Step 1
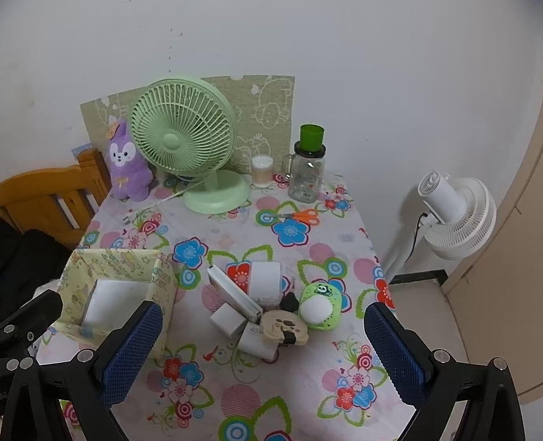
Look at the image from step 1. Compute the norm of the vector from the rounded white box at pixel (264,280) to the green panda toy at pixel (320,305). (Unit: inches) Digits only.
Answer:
4.1
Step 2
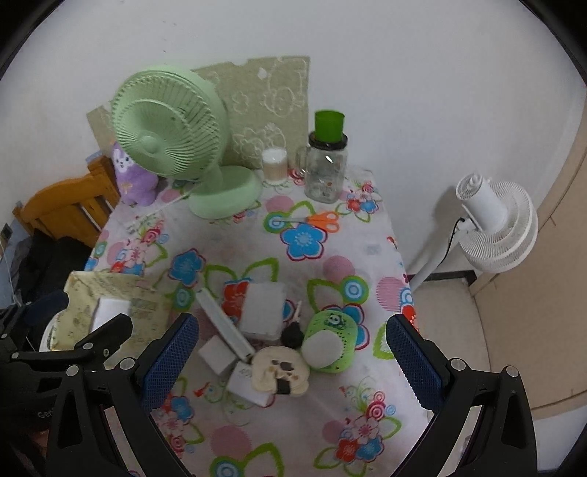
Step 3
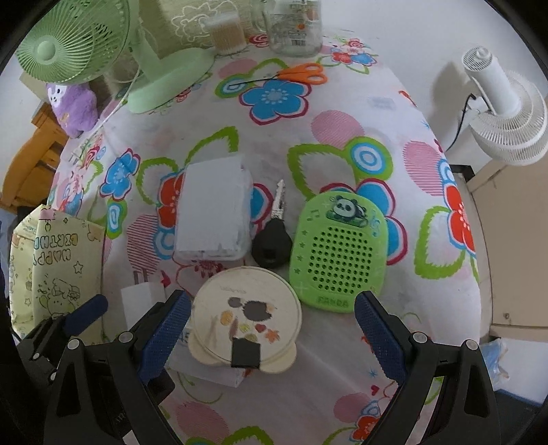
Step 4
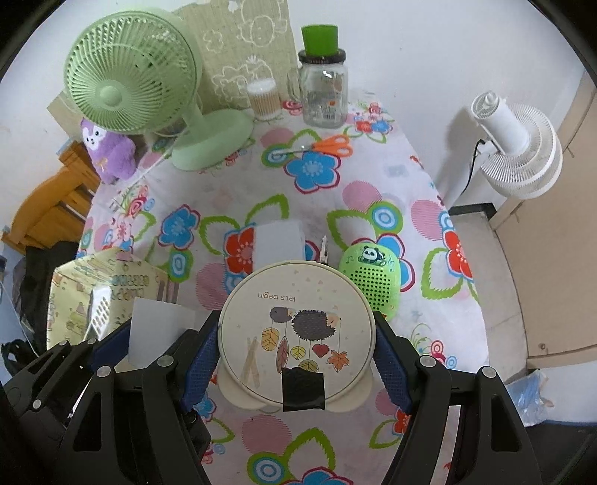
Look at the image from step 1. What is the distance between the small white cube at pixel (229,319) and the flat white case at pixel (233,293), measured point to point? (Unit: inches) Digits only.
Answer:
1.7
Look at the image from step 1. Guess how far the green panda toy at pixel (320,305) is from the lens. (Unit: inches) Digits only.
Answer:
14.7
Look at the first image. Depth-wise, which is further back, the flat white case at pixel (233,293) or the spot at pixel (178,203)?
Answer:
spot at pixel (178,203)
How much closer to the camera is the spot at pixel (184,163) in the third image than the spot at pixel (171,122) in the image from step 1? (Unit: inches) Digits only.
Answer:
6.4
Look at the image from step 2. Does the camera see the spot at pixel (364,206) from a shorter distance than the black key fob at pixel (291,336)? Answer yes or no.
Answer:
no
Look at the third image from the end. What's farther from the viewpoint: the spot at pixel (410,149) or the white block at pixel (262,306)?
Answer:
spot at pixel (410,149)
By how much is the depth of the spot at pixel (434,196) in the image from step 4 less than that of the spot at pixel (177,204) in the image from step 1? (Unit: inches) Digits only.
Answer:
12.1
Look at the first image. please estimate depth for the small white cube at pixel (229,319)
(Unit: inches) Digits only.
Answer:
13.9
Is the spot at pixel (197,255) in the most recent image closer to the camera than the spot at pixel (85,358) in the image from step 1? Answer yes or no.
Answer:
no
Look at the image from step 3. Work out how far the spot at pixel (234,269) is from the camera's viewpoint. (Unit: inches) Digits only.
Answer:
6.0
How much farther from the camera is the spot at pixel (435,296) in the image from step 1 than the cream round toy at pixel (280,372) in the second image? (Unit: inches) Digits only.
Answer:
36.8
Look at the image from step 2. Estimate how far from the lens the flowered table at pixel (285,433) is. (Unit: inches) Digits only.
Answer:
8.9
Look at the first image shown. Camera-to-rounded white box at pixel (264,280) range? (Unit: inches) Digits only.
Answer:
16.0
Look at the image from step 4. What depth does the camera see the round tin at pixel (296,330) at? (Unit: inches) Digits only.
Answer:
3.9
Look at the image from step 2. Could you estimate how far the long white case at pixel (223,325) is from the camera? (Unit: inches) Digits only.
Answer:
11.0
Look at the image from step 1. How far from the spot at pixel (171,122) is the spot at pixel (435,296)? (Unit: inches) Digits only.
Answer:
61.4
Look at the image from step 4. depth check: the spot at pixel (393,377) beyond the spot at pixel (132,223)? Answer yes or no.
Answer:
no
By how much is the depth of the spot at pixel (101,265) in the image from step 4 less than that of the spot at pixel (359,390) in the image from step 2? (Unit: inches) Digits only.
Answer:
1.7
